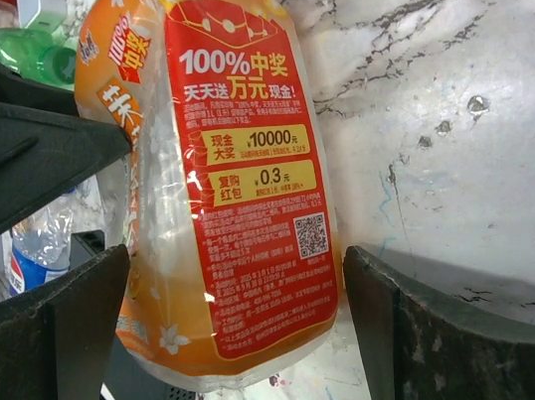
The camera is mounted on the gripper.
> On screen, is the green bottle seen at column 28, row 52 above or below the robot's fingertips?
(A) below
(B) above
B
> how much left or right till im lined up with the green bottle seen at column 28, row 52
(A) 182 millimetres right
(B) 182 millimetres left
B
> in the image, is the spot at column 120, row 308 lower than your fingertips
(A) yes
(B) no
A
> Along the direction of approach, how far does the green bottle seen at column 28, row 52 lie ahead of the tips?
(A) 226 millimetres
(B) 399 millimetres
A
